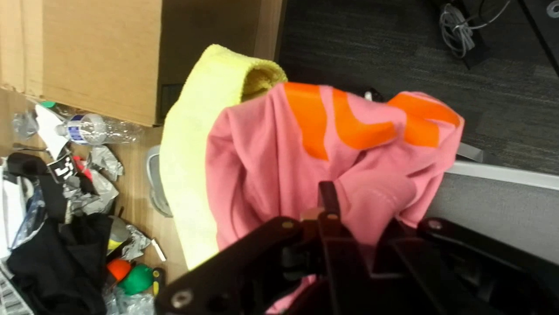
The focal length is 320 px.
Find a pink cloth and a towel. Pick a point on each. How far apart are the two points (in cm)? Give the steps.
Pink cloth: at (305, 136), depth ≈ 17.0 cm
Towel: at (232, 78), depth ≈ 21.3 cm
Offset across the image ≈ 6.2 cm
Depth offset = 21.3 - 17.0 = 4.3 cm
Distance = √(offset across the image² + depth offset²) = √(6.2² + 4.3²) = 7.5 cm
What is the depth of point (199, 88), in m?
0.227
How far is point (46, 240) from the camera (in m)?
0.726
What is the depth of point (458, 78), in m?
1.122
